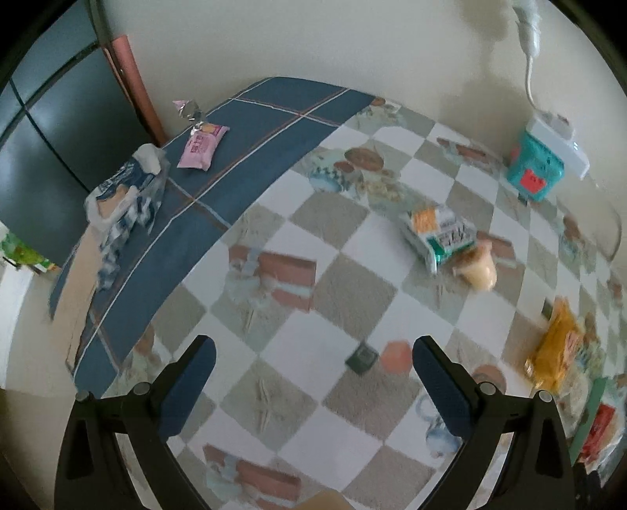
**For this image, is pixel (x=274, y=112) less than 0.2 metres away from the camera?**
No

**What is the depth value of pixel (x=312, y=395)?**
0.177 metres

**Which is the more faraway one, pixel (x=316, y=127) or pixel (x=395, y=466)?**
Pixel (x=316, y=127)

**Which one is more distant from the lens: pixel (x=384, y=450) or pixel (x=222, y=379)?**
Pixel (x=222, y=379)

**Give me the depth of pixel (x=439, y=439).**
0.149 metres

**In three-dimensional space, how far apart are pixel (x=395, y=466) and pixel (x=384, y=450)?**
0.021 metres

